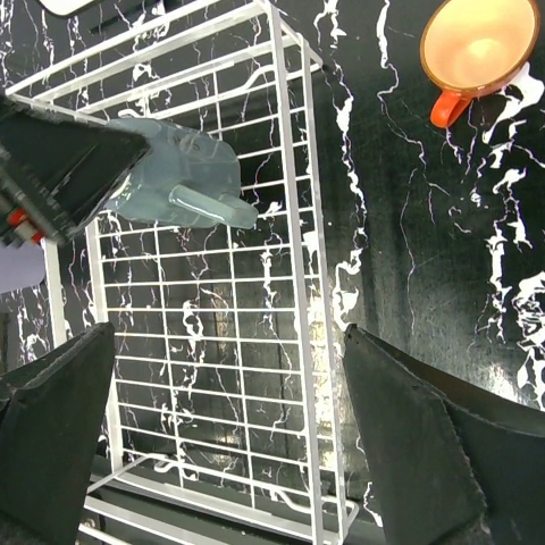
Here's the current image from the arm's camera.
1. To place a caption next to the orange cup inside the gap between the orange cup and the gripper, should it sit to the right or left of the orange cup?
left
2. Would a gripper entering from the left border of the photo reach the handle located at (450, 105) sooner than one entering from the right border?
no
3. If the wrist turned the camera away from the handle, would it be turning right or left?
left
